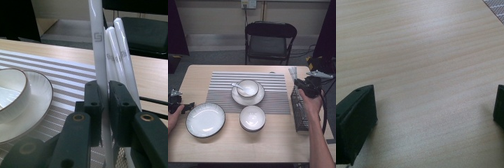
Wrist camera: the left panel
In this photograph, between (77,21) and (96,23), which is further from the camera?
(77,21)

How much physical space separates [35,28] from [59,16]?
0.344 meters

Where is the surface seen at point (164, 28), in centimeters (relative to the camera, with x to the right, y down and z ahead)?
(51.3, -35.3, 93.6)

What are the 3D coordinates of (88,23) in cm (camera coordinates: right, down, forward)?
(6.6, -82.6, 206.6)

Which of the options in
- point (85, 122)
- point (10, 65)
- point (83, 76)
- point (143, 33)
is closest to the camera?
point (85, 122)

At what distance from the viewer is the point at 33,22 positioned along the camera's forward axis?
1408 millimetres

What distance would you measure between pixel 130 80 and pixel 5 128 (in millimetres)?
268

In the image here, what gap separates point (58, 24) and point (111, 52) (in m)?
2.182

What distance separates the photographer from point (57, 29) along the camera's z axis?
204.8cm

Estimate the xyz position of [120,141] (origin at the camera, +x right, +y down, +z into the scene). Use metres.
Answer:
(0.019, 0.030, 0.079)

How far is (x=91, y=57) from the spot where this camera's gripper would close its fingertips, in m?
0.336

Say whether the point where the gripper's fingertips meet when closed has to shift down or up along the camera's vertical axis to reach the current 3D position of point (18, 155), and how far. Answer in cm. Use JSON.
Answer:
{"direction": "down", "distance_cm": 1.8}

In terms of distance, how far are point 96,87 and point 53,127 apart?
22.8 centimetres

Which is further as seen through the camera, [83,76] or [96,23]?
[83,76]

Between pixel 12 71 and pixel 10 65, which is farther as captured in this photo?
pixel 10 65

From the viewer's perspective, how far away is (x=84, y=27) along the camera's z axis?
6.541 ft

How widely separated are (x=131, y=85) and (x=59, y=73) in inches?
11.76

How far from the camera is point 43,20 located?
1.963 meters

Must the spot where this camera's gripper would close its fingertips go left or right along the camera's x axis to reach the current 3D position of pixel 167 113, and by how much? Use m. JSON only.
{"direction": "right", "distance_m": 0.148}

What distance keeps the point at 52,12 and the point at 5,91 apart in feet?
5.095

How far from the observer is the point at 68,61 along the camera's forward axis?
43.7 cm

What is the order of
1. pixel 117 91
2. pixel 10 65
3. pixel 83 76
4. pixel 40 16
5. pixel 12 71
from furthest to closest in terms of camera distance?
pixel 40 16
pixel 10 65
pixel 83 76
pixel 12 71
pixel 117 91

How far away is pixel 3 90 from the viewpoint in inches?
12.25

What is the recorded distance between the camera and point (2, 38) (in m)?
1.697

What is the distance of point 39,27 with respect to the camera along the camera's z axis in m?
1.915

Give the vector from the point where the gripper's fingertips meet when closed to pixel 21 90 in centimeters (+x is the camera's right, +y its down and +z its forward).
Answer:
(-14.1, 0.7, 20.5)

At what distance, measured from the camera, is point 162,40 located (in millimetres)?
849
